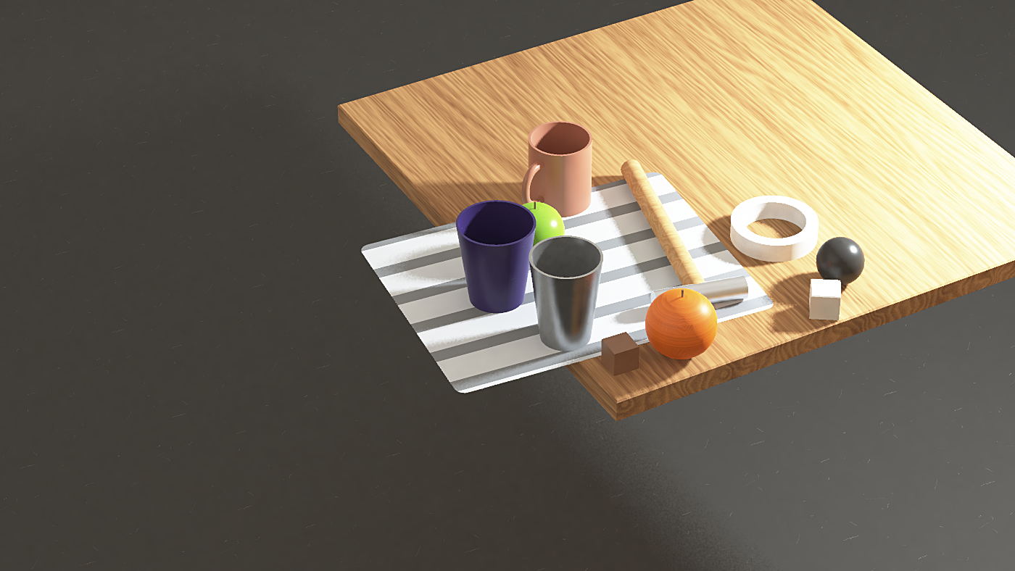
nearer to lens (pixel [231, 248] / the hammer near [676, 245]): hammer near [676, 245]
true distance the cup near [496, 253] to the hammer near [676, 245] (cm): 25
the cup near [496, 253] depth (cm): 296
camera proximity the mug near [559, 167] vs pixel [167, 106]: mug near [559, 167]
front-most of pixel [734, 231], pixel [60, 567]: pixel [734, 231]
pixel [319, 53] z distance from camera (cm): 484
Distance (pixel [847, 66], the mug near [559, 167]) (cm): 52
